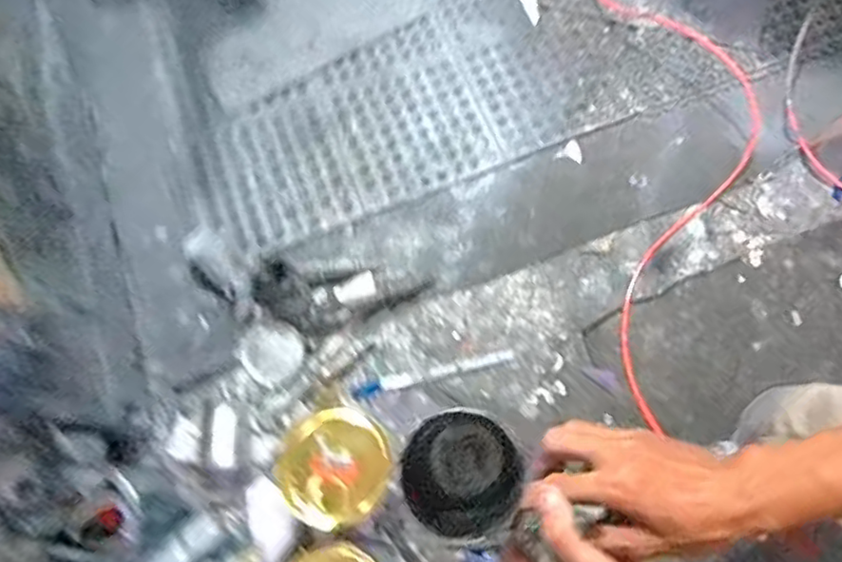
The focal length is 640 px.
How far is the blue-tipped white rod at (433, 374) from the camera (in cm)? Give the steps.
Opposite edges: (351, 394), (515, 355)
Actual size ≈ 31.1 cm
Size in the image = √((515 − 351)² + (394 − 355)²) = 169 px
Depth = focal length × actual size ÷ size in the image = 640 × 31.1 ÷ 169 = 117.8 cm
